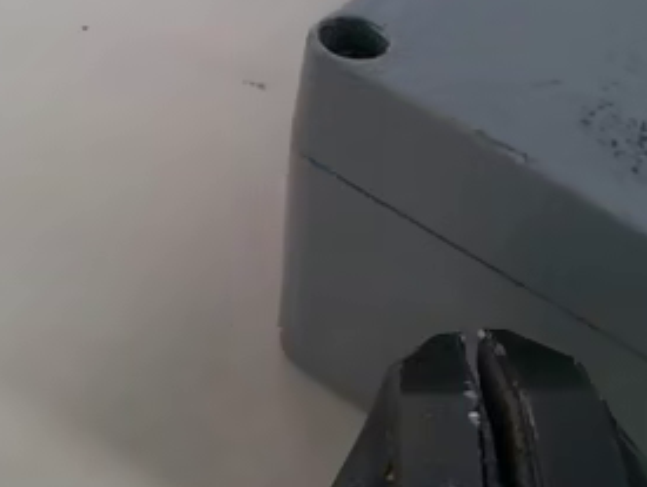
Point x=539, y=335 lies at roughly 4.0 in from the camera.
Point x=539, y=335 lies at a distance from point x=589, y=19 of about 1.5 in.
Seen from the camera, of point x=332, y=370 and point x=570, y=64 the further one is point x=332, y=370.
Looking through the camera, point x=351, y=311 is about 4.7 in away.
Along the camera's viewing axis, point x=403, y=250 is 4.3 in out.
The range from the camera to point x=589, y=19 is 4.3 in.
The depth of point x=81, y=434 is 4.9 in.
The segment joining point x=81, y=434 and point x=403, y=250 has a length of 2.0 in.
